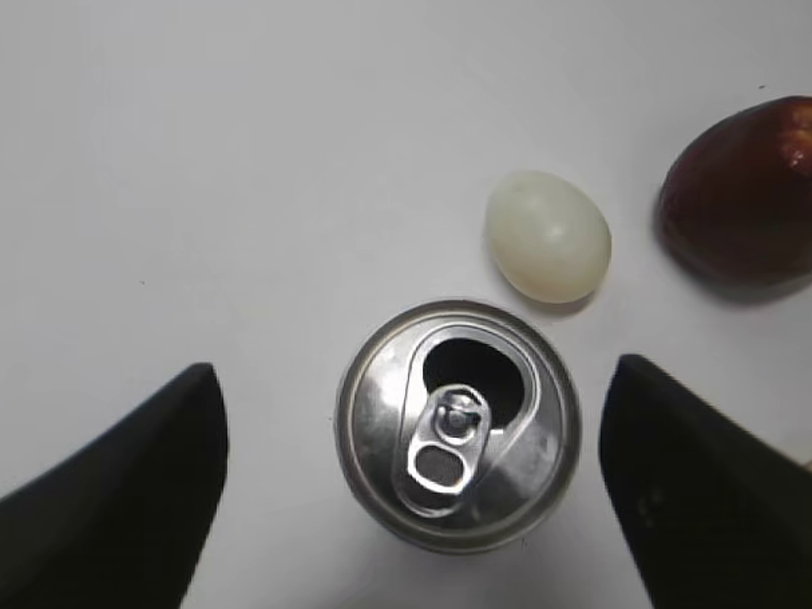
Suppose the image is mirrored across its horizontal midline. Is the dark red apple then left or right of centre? right
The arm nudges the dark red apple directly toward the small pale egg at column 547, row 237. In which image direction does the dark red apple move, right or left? left
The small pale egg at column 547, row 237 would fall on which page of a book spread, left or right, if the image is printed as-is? right
